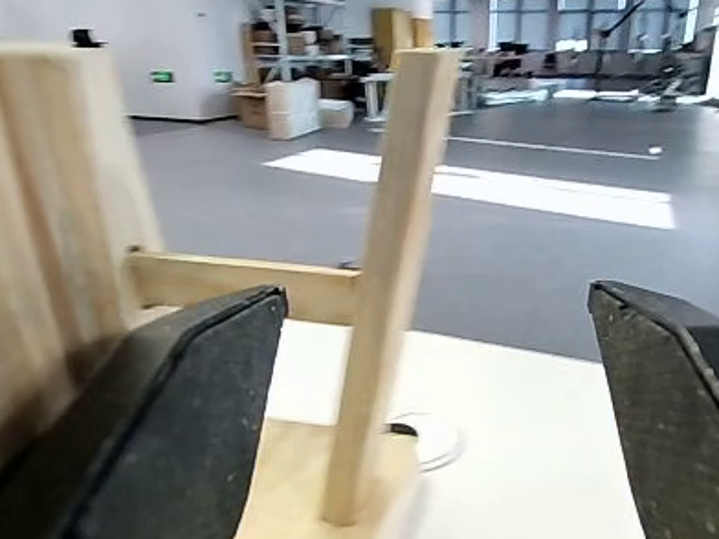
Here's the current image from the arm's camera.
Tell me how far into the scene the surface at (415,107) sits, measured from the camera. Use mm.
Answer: 209
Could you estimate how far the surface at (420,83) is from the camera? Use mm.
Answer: 207
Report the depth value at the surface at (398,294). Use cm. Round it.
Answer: 24
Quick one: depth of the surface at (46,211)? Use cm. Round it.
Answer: 8
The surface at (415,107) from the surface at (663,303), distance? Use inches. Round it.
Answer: 6
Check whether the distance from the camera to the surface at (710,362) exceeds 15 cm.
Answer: nope
